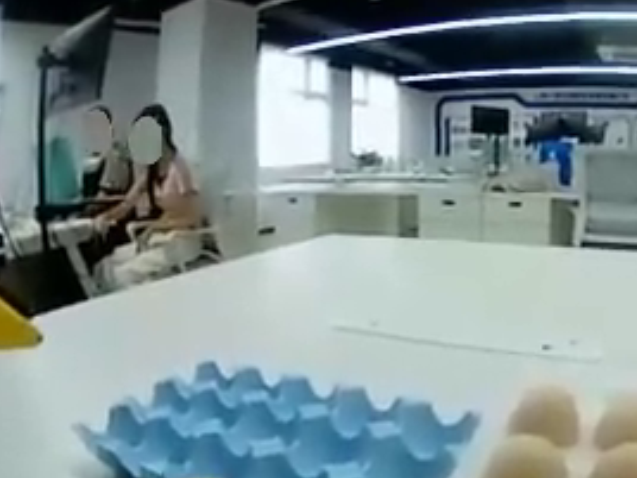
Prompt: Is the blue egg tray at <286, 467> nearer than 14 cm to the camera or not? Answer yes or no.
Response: No

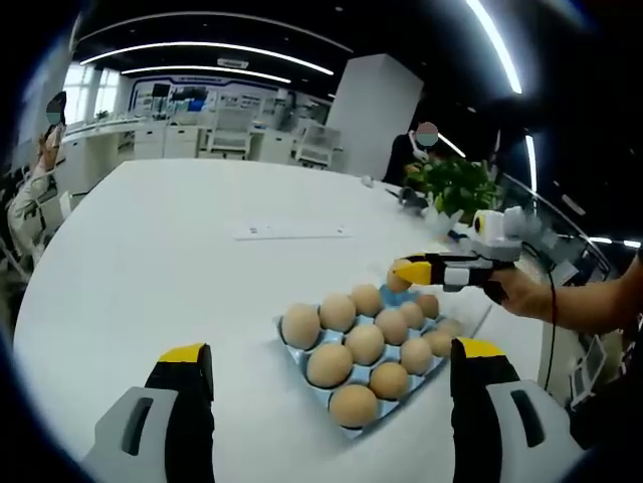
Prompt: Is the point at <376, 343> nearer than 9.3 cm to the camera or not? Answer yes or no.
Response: No

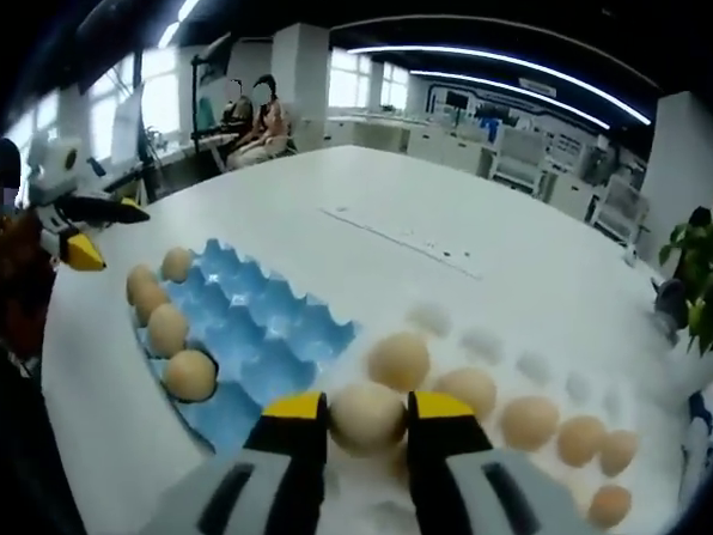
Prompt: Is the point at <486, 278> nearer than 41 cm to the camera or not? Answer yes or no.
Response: Yes

